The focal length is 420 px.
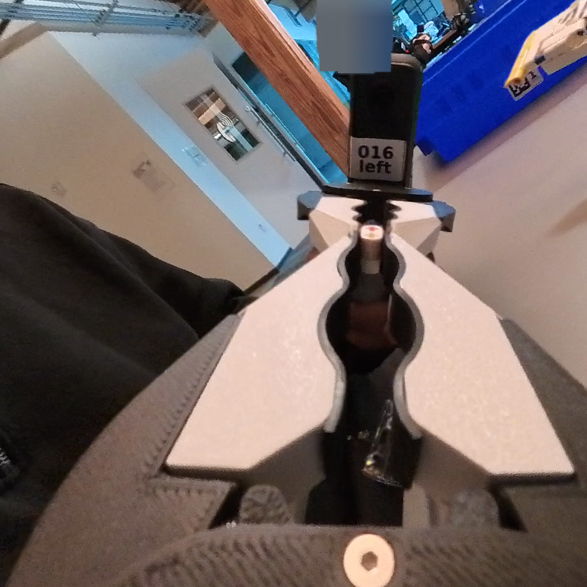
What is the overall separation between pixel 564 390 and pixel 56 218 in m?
0.379

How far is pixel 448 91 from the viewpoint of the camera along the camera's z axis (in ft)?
1.584

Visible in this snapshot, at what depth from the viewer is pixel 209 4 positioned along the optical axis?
5.984 ft

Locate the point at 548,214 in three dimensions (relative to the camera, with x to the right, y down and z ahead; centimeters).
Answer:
(18.2, -5.7, 26.4)

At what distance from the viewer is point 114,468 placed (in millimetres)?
72

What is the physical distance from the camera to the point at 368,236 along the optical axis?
141 mm

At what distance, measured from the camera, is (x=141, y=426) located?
0.255 feet

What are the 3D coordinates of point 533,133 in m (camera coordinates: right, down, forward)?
(0.255, -0.171, 0.394)

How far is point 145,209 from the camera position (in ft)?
14.828

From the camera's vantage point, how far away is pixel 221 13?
183.1 centimetres

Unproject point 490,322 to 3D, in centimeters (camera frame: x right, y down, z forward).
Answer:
(4.4, 0.6, 8.7)

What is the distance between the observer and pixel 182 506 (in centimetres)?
6.5

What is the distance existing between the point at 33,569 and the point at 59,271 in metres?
0.314

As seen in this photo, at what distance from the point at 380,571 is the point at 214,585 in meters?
0.020

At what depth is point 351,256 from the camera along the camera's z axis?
0.119 metres
